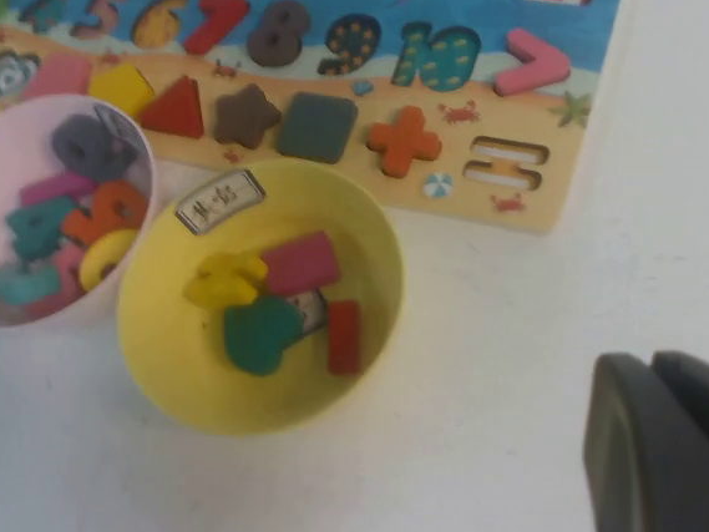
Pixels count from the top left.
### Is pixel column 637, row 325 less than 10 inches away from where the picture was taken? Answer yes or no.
no

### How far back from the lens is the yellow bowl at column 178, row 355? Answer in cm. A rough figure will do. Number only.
34

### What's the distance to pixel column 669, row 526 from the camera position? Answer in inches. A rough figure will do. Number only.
3

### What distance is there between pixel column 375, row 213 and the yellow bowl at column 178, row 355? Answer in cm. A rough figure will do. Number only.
11

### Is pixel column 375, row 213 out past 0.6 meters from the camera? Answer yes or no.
no

